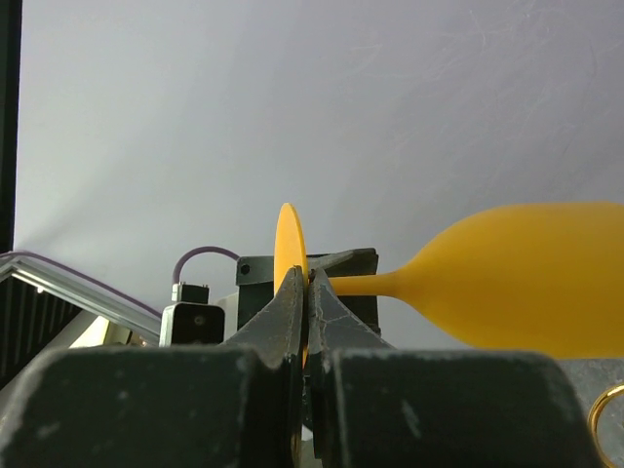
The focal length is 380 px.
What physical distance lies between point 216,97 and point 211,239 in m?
0.254

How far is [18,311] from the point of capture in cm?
231.4

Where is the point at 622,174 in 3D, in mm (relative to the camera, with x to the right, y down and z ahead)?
(441, -87, 535)

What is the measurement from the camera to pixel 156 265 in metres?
0.746

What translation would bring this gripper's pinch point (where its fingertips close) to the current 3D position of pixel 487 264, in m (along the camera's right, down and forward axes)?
(0.075, -0.005, 0.009)

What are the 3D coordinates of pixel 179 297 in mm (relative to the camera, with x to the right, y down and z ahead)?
(-99, 47, 284)

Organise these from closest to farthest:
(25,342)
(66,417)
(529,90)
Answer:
1. (66,417)
2. (529,90)
3. (25,342)

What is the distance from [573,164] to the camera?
21.23 inches

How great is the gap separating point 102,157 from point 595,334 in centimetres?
70.2

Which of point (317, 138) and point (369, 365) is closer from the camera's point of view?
point (369, 365)

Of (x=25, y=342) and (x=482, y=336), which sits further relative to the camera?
(x=25, y=342)

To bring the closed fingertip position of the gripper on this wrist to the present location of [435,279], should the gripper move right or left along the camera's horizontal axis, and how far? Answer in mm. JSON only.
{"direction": "right", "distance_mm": 55}

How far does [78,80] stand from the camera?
0.581 meters

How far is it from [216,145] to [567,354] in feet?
1.809

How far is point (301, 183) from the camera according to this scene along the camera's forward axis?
2.023ft

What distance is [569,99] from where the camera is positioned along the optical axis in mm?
500

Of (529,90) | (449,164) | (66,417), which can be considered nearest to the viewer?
(66,417)

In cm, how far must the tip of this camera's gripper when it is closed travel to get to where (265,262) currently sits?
12.3

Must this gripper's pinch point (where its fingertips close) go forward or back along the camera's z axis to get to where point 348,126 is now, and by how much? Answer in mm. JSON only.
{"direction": "forward", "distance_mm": 411}

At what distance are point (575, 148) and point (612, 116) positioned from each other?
2.15 inches

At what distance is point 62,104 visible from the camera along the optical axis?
60.4cm

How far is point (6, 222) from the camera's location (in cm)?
74.2

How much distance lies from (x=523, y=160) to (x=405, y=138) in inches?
6.80

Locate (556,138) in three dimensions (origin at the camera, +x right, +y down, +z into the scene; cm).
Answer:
(34.1, -13.5, 52.6)

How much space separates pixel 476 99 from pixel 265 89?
29.5 cm

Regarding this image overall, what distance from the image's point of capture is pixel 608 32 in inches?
18.02

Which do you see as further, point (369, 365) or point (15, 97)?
point (15, 97)
